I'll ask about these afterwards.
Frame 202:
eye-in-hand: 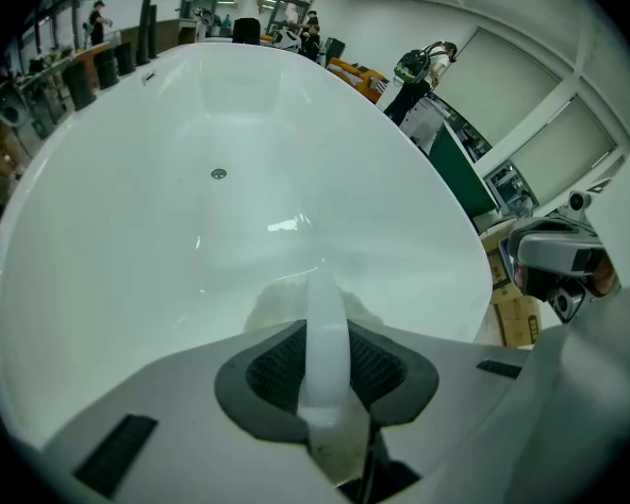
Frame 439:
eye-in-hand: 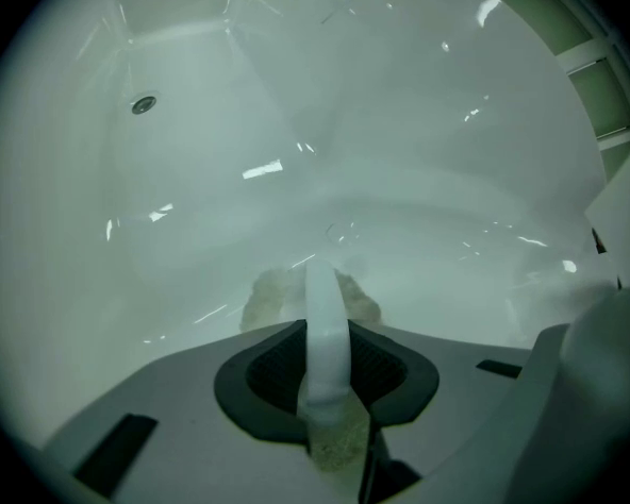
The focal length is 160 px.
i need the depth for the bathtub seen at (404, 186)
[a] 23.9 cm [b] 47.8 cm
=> [a]
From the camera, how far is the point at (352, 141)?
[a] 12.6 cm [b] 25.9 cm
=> [b]
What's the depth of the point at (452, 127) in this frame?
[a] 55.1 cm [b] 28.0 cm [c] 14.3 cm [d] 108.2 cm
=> [c]
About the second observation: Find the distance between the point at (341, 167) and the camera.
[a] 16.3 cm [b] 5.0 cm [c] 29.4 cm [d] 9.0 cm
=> [c]
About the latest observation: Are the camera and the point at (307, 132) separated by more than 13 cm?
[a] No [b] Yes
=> [b]
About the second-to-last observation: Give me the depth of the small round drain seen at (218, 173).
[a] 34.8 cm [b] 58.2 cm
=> [b]
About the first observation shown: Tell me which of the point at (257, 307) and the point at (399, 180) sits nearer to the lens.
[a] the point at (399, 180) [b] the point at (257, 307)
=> [a]
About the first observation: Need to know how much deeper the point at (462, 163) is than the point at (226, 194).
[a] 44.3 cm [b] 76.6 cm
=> [b]
